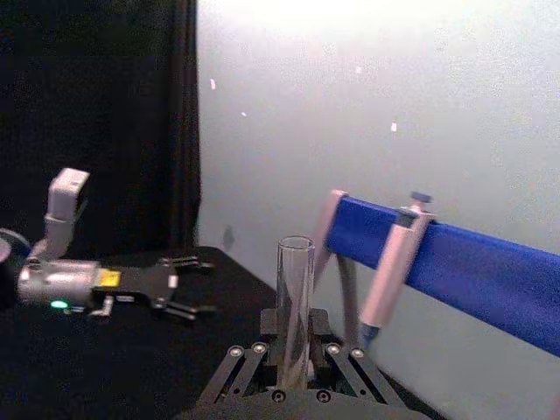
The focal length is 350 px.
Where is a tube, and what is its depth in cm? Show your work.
Position in the image: (296, 249)
Endpoints: (277, 312), (308, 313)
Size in pixels = sqrt((308 - 277)^2 + (313 - 312)^2) = 31 px
Real size ≈ 1.3 cm
Depth = focal length * real size / size in pixels = 350 * 1.3 / 31 = 14.7 cm
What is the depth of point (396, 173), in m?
0.484
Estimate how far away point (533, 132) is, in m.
0.346
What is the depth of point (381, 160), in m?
0.505
